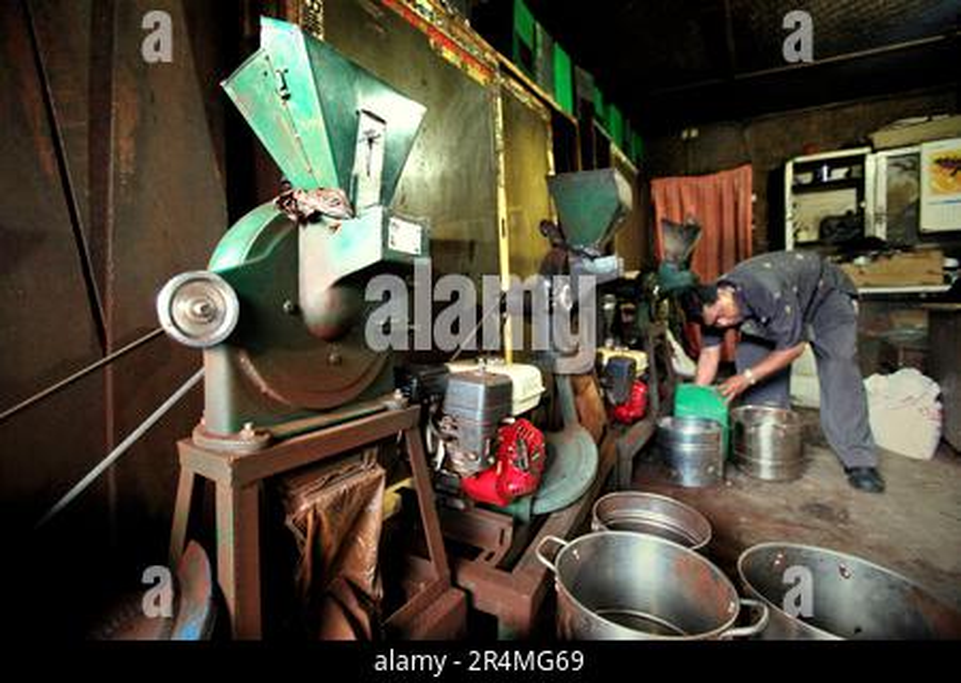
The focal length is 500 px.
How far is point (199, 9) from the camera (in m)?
1.688
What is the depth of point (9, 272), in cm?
129.0
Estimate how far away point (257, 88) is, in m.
1.174
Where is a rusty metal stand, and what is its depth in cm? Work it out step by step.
Position in the image: (246, 519)
Edge pixels: (178, 489), (445, 551)
Apparent size = √((445 - 178)² + (551 - 489)²) = 274 px
True size ≈ 58.2 cm
Distance = focal length × true size / apparent size = 500 × 58.2 / 274 = 106.2 cm
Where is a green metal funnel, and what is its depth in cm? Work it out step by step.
Position in the image: (323, 112)
Edge pixels: (248, 58), (400, 171)
Apparent size = √((400 - 248)² + (171 - 58)²) = 189 px
True size ≈ 44.8 cm
Distance = focal length × true size / apparent size = 500 × 44.8 / 189 = 118.5 cm
